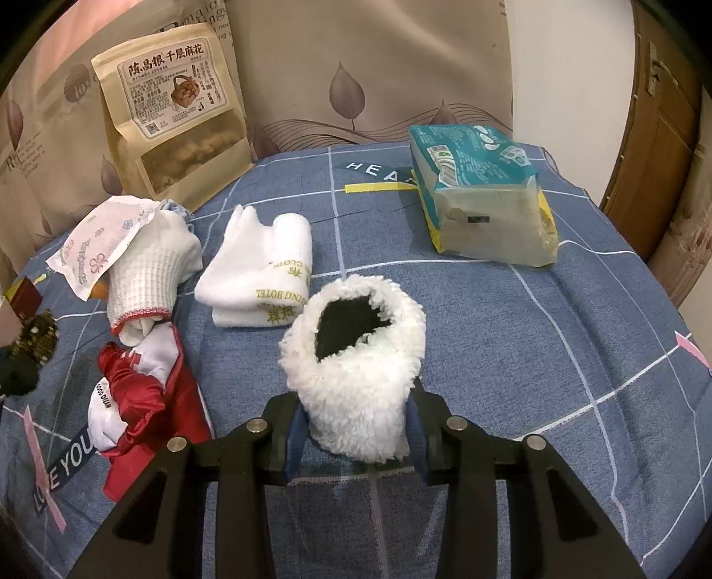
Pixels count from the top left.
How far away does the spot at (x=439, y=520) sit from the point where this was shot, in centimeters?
About 7.8 cm.
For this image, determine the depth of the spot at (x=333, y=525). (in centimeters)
7.9 cm from the camera.
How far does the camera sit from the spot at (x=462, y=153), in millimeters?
Around 177 mm.
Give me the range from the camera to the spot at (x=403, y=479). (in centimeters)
9.2 cm.
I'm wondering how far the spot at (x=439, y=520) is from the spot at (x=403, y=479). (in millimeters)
It comes to 24 mm.
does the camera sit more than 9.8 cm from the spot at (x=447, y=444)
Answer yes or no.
No.
